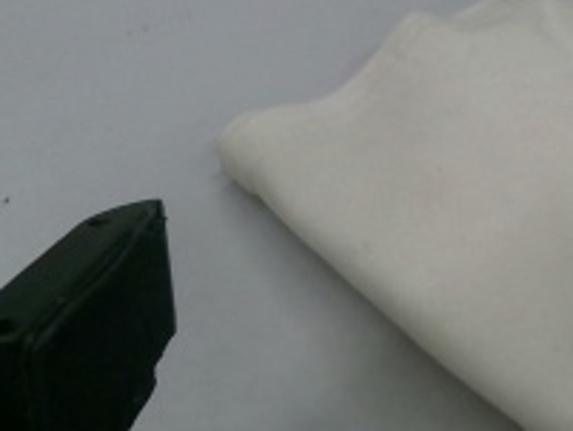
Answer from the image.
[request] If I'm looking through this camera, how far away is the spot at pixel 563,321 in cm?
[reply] About 12.9 cm
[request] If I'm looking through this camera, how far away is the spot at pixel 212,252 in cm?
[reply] About 18.1 cm
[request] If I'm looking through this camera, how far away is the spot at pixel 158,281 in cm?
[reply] About 9.3 cm
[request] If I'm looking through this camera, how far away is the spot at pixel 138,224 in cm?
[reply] About 9.0 cm
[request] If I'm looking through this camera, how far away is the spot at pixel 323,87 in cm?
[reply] About 21.7 cm
